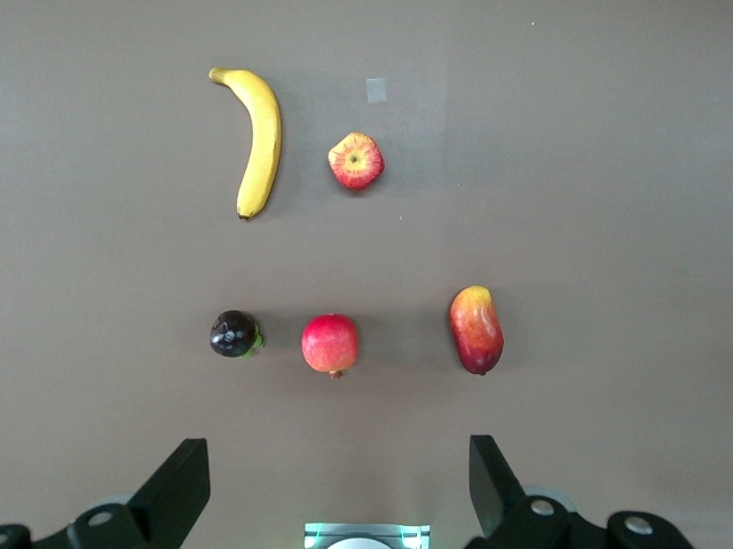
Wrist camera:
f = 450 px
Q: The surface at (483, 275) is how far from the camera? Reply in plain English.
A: Estimated at 0.619 meters.
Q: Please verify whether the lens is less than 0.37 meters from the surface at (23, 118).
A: no
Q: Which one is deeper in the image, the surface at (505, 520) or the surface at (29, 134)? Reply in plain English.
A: That would be the surface at (29, 134).
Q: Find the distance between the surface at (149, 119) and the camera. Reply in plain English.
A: I'd say 0.576 meters.
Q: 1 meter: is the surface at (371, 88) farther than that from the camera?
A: no
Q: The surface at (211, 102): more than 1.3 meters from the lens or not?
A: no
